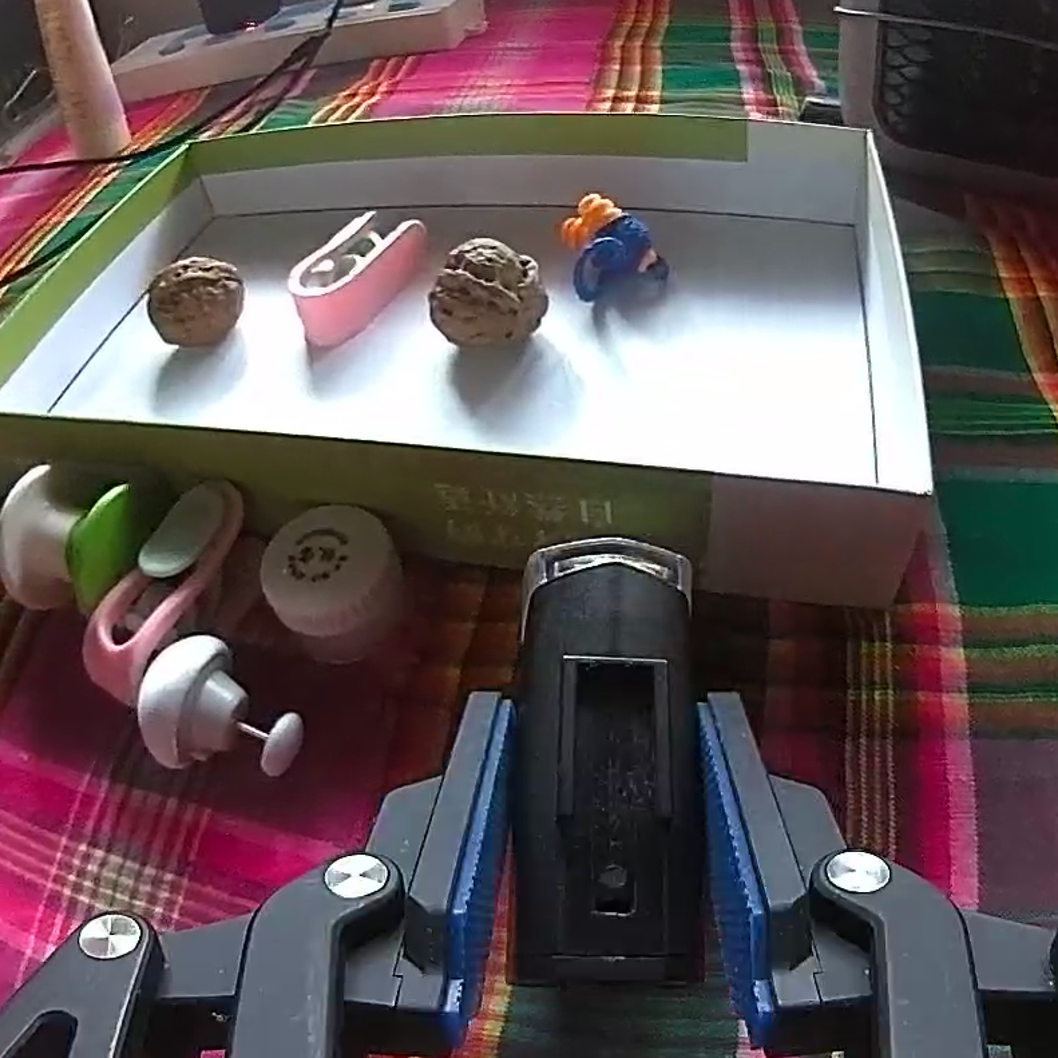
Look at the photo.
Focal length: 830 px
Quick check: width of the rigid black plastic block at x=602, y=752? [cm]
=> 2.4 centimetres.
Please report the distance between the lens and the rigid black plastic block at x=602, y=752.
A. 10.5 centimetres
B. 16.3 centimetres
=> A.
